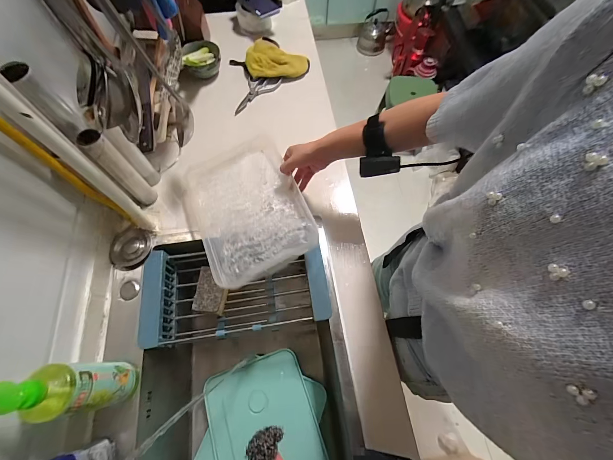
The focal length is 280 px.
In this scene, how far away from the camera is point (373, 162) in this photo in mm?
478

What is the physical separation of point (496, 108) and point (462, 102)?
6.4 cm

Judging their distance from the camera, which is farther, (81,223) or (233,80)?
(233,80)

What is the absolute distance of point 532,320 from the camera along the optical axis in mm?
198

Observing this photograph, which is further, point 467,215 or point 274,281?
point 274,281

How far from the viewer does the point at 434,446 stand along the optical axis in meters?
1.05

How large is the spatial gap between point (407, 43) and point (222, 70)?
1.38 m

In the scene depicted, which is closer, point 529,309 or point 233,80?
point 529,309

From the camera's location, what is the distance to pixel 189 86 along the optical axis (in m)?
0.82

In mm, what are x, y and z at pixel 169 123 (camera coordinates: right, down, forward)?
(-365, -284, 737)

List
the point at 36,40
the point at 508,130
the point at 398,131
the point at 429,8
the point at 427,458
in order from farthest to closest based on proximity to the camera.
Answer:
the point at 429,8, the point at 427,458, the point at 36,40, the point at 398,131, the point at 508,130

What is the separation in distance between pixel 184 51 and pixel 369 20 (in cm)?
204.3

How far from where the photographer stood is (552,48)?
218mm

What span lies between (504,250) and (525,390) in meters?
0.10

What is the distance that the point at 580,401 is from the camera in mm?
171

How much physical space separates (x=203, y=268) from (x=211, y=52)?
2.199 feet

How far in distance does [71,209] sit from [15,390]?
31.1cm

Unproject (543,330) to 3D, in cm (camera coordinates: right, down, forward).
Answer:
(16.3, 6.9, 19.0)

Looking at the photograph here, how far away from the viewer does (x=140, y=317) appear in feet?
1.79

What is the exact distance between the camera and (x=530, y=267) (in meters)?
0.21

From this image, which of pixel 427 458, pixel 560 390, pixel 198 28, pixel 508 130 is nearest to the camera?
pixel 560 390

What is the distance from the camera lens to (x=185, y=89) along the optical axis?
2.675ft

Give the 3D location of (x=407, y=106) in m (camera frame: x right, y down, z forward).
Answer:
(0.163, -0.200, 0.449)
